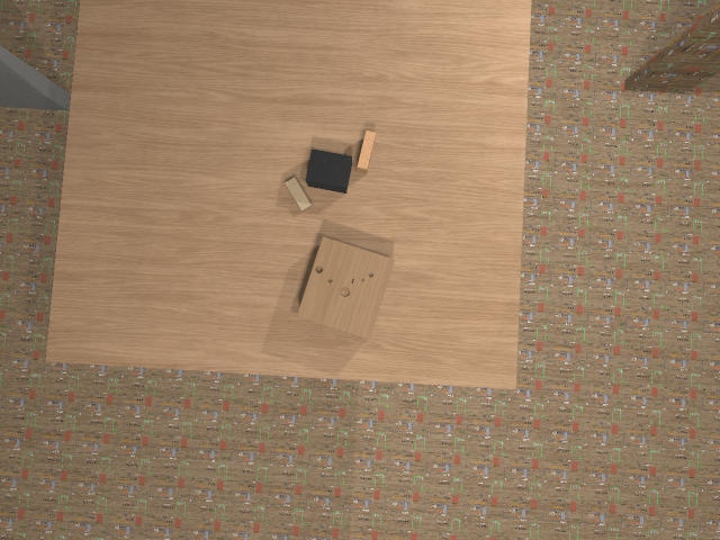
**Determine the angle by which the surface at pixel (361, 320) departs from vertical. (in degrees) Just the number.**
90

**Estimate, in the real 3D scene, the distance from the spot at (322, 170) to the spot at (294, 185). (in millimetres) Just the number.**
88

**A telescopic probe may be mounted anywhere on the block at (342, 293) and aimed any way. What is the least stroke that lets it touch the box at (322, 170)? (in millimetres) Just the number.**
123

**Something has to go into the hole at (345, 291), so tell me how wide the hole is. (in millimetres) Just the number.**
23

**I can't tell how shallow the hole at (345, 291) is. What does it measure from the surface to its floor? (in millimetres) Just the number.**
7

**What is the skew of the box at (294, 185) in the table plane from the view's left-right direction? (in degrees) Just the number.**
59

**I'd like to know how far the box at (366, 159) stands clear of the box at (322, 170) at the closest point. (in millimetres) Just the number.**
16

